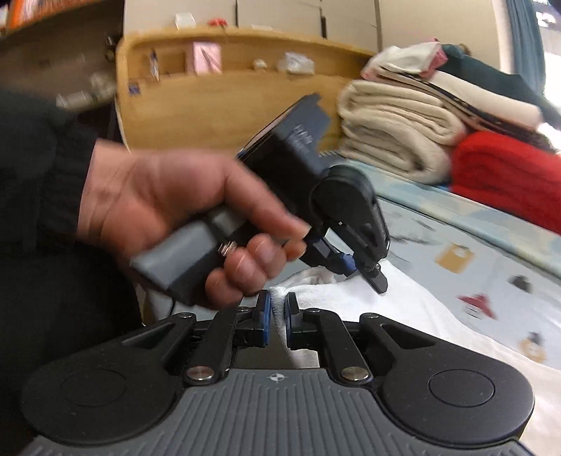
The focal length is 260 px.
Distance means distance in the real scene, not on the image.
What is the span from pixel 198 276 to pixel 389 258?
0.43 metres

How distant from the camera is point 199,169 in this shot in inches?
6.49

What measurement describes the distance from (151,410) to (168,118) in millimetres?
1071

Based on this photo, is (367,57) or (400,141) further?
(367,57)

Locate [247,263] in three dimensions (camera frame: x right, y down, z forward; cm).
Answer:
(-2.0, 1.8, 17.3)

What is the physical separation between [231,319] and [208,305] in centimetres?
10.0

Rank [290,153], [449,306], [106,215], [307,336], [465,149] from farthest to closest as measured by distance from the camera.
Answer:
1. [465,149]
2. [449,306]
3. [290,153]
4. [106,215]
5. [307,336]

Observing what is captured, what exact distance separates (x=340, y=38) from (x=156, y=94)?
103.0 cm

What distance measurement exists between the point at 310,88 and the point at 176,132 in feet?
2.11

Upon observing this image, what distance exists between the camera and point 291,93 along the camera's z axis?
106.4 centimetres

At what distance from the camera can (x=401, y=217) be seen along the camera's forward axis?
0.65m

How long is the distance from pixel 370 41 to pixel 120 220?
175.4 centimetres

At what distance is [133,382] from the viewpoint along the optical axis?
0.05m

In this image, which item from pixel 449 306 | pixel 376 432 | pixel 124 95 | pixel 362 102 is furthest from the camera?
pixel 362 102

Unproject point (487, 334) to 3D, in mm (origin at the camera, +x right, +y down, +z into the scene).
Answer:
(320, 150, 286)

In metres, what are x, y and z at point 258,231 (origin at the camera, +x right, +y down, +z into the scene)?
(-0.014, -0.003, 0.189)

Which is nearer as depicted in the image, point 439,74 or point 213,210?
point 213,210

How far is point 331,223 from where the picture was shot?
232 mm

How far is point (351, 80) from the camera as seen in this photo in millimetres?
1173

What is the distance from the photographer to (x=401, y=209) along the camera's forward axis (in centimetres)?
69.9

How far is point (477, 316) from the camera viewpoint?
325 millimetres

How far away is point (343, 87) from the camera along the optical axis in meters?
1.17

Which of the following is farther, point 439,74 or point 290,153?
point 439,74
